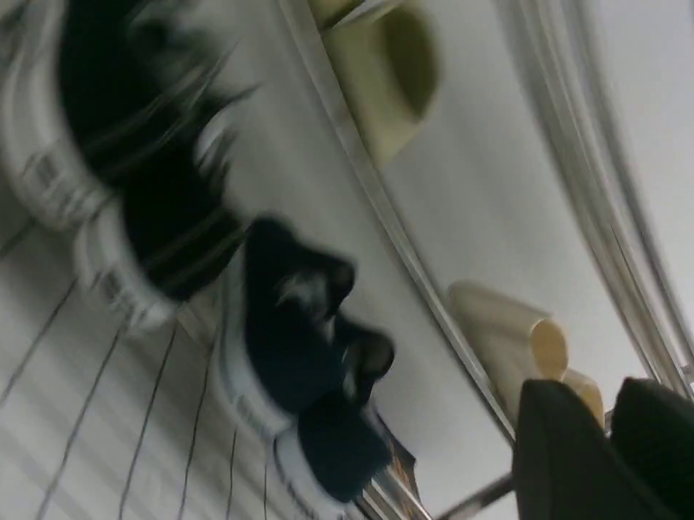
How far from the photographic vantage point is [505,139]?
0.69 meters

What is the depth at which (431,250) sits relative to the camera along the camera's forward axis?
72.7 cm

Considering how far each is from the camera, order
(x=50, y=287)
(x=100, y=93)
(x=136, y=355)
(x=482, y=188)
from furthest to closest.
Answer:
(x=482, y=188) → (x=136, y=355) → (x=50, y=287) → (x=100, y=93)

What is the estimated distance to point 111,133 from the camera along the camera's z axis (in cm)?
37.3

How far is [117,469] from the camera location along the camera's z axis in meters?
0.41

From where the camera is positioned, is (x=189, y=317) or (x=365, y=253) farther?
(x=365, y=253)

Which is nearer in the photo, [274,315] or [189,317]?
[274,315]

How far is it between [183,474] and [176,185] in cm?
21.5

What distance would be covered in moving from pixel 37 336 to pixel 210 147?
0.16 m

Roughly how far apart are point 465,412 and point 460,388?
37 mm

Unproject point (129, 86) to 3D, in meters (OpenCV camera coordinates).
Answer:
(-0.123, -0.098, 0.370)

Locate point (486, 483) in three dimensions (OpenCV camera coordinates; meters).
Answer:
(0.189, 0.305, 0.890)

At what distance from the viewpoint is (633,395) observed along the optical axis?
10.9 centimetres

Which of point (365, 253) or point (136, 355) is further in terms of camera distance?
point (365, 253)

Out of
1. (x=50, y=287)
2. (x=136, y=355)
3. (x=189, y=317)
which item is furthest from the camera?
(x=189, y=317)

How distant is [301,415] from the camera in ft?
1.48

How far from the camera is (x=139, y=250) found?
0.38m

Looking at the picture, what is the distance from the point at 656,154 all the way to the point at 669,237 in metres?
0.11

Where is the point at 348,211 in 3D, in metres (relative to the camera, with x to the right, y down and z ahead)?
(0.002, -0.051, 0.688)

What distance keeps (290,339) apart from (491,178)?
1.158ft

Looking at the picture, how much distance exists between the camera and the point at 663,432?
0.10 m

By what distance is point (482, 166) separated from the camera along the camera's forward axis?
69.5 centimetres

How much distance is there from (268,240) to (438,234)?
0.28m
